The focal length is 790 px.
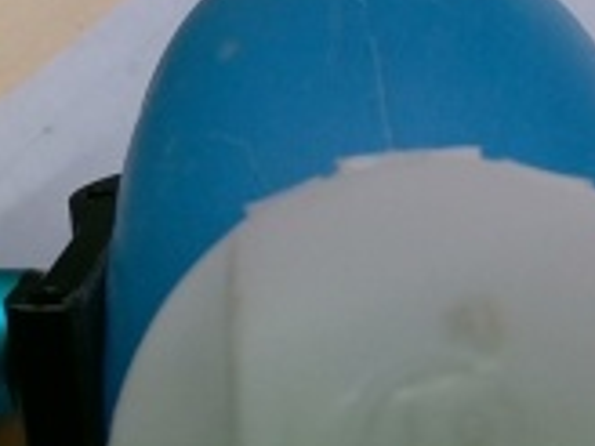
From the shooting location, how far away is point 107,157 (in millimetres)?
397

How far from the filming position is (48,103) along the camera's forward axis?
40.1 cm

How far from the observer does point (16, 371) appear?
0.303 ft

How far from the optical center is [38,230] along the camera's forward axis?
394mm

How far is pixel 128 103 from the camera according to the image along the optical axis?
39.8 cm

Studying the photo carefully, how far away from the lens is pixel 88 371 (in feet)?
0.305

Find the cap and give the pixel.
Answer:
[458,411]

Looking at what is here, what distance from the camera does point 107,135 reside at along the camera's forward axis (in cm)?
39.8

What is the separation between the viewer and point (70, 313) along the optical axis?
0.091m
